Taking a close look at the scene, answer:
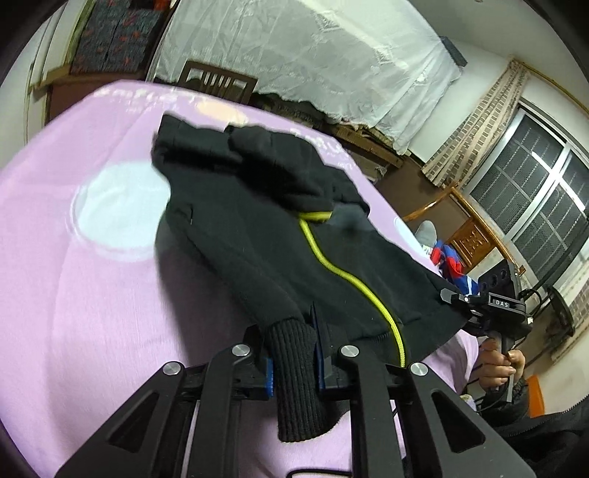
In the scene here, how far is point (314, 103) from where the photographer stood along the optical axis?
116.6 cm

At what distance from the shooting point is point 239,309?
0.176m

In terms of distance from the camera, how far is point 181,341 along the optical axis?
13.5cm

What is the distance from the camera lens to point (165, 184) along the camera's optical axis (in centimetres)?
22.7

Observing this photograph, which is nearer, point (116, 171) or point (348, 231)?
point (116, 171)

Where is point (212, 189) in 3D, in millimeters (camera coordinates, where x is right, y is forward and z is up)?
(-101, 256, 73)

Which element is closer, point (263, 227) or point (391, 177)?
point (263, 227)

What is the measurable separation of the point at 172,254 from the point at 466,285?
0.797 meters

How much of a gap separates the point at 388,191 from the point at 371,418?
1973 mm

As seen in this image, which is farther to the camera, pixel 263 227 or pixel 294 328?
pixel 263 227

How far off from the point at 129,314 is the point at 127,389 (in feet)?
0.178

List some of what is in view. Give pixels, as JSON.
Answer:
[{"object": "pink bed cover", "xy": [73, 294]}]

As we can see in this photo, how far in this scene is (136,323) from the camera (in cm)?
12.4

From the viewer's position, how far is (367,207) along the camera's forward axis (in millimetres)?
458

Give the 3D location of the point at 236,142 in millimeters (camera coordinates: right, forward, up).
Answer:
(-90, 311, 164)

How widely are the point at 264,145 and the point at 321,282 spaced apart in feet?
0.702

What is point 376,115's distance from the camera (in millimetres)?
1300

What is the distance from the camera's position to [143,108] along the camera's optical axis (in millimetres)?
332
